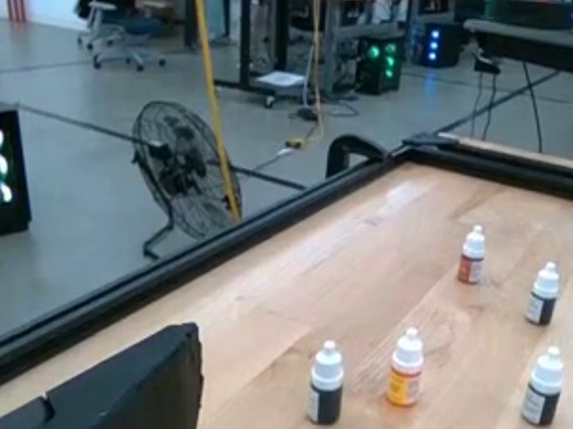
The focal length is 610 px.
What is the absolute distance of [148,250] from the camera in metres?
2.170

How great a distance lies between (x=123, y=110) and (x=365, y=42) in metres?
1.563

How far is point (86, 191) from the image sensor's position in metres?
2.646

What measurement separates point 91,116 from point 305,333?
10.826 ft

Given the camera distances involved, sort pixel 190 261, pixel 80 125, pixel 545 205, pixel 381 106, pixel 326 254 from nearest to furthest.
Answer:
pixel 190 261
pixel 326 254
pixel 545 205
pixel 80 125
pixel 381 106

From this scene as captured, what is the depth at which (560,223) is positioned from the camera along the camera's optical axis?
2.088 ft

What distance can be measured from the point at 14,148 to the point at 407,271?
6.658ft

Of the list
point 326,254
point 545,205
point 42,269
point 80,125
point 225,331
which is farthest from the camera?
point 80,125

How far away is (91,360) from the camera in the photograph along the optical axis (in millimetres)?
398

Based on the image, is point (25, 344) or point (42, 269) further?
point (42, 269)

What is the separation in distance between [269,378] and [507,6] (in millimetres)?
1020

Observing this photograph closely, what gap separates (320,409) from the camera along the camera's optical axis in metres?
0.344

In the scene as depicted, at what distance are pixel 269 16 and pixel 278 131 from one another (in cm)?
73.8

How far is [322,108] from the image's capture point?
145.90 inches

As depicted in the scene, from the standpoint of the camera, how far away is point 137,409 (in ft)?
0.261

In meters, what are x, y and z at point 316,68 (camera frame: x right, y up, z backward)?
(0.185, 0.856, -3.624)

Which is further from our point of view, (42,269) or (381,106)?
(381,106)

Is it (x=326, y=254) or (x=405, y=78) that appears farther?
(x=405, y=78)

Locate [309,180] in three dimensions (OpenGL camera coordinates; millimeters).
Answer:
(109, 155, -2813)

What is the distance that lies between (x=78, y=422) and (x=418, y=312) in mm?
418

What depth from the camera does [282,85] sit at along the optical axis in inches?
140.90

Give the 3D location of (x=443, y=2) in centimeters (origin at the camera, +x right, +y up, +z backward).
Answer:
(115.2, 154.9, -442.1)

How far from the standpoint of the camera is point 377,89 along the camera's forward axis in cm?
408.3
